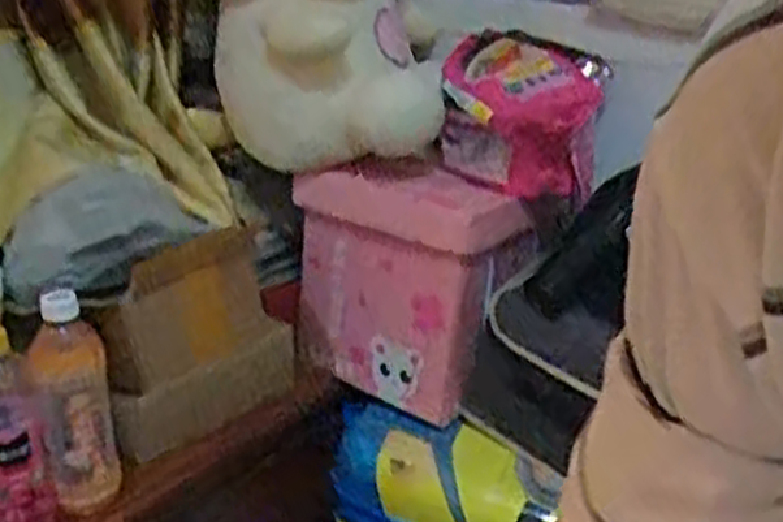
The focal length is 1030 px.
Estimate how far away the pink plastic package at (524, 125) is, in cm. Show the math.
Endpoints: (523, 32), (524, 199)
True size ~ 17.6 cm
Size in the image = sqrt((524 - 523)**2 + (199 - 32)**2) = 167 px
Distance from the camera = focal length * true size / size in the image = 1030 * 17.6 / 167 = 108.6 cm
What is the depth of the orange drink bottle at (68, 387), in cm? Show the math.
Endpoints: (49, 290), (101, 508)
True size ~ 20.8 cm
Size in the image = sqrt((101 - 49)**2 + (508 - 290)**2) = 224 px
Distance from the camera = focal length * true size / size in the image = 1030 * 20.8 / 224 = 95.6 cm
